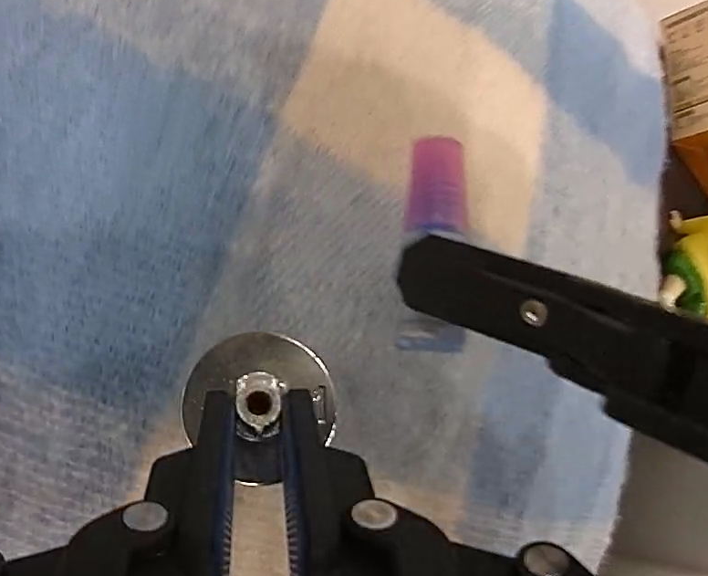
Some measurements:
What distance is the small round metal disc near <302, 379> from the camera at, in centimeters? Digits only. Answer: 13.5
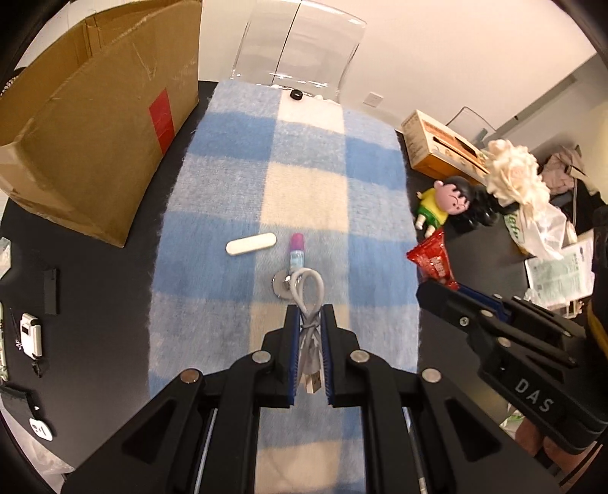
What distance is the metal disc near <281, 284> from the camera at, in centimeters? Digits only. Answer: 28.2
